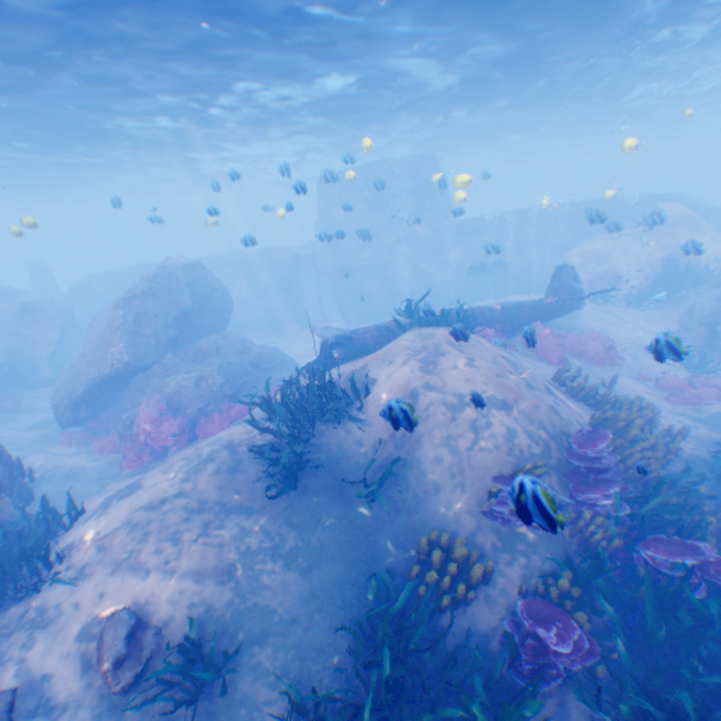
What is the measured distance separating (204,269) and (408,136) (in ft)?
68.9

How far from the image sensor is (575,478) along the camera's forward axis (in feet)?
30.8

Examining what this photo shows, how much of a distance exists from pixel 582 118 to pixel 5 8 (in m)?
38.1

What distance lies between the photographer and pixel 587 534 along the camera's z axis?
8587 millimetres

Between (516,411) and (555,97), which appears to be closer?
(516,411)

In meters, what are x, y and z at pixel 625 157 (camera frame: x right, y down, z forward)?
(39.26, -30.15, 76.31)

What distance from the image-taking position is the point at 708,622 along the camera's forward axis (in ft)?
23.5

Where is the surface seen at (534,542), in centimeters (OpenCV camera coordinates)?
(306, 324, 868)

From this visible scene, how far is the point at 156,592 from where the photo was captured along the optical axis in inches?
300

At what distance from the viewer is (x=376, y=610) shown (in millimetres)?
6895

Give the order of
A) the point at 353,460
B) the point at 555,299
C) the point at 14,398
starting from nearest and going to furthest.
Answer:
the point at 353,460, the point at 555,299, the point at 14,398

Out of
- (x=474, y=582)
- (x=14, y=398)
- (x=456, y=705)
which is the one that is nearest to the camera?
(x=456, y=705)

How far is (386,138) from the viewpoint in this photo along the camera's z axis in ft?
120

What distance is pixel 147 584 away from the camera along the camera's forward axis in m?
7.71

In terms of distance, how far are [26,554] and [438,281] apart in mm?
29302

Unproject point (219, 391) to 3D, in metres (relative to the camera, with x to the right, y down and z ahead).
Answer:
(-4.71, 1.05, 15.69)

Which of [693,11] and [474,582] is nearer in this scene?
[474,582]

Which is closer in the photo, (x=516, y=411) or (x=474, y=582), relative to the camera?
(x=474, y=582)

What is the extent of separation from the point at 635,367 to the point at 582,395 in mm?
6962

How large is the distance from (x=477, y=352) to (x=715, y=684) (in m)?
6.73

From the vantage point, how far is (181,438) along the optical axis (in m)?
14.2

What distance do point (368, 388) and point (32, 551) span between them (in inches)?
298

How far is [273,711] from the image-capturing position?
20.7 ft
